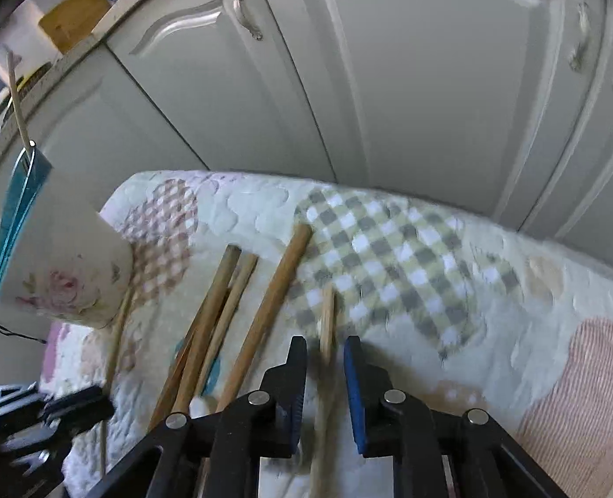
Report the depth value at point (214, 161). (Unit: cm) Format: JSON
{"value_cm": 80.0}

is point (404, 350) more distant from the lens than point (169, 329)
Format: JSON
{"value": false}

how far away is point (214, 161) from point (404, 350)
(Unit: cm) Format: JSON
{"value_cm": 83.4}

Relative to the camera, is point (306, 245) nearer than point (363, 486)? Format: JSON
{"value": false}

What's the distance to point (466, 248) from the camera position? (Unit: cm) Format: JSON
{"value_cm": 12.1}

